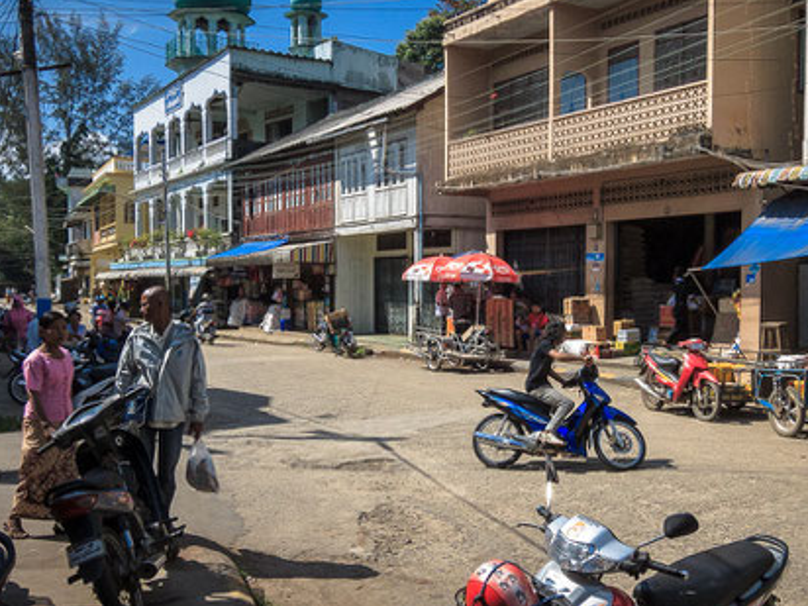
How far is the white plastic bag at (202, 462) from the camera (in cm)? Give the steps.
Opposite edges: (194, 440), (206, 493)
Real size ≈ 32.8 cm
Apparent size = √((206 − 194)² + (493 − 440)²) = 54 px
Focal length ≈ 810 px
Depth = focal length × real size ÷ apparent size = 810 × 32.8 ÷ 54 = 492.0 cm
